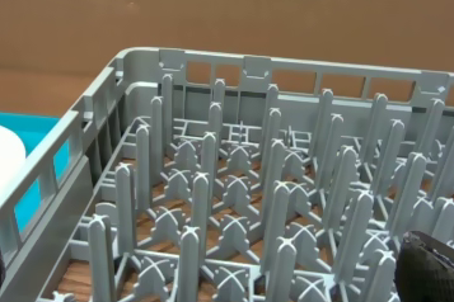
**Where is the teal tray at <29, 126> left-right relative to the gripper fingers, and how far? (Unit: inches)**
Left 7.8 inches.

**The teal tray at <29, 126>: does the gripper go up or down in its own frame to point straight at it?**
Down.

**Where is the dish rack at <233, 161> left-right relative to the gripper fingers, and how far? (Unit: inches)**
Right 1.4 inches.

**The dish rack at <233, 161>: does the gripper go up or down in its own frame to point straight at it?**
Down.

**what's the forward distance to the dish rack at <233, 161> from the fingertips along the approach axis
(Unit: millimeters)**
289 millimeters.

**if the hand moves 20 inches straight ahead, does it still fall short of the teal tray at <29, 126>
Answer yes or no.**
No.

